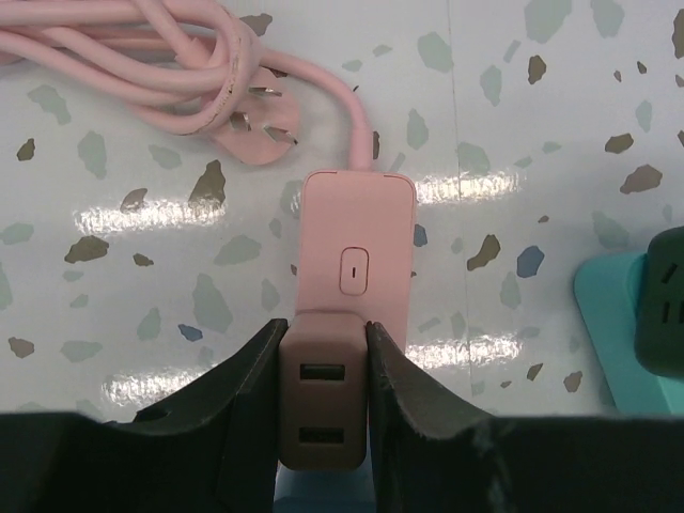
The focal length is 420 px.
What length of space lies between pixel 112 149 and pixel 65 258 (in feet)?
0.170

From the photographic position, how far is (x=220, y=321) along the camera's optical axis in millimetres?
186

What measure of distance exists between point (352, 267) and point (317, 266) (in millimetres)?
13

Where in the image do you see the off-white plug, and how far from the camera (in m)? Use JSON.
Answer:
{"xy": [322, 402], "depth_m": 0.117}

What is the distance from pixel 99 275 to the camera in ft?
0.594

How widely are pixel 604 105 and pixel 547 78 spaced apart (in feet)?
0.097

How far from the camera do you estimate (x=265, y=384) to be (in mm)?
89

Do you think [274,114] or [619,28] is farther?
[619,28]

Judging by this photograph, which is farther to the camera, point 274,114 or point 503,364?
point 503,364

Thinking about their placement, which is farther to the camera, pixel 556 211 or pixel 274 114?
pixel 556 211

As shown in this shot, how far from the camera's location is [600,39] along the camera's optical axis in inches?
7.34

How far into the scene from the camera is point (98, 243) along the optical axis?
0.590ft

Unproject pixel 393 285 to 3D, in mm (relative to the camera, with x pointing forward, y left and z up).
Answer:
(161, -17, -10)

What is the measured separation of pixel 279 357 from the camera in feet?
0.375

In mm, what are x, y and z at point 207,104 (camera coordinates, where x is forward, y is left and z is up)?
(145, 50, 55)

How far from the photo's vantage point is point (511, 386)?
0.649ft

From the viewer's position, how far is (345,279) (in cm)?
16.1

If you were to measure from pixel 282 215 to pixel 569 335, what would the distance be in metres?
0.146

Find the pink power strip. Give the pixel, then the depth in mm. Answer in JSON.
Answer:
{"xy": [359, 235], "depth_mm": 160}
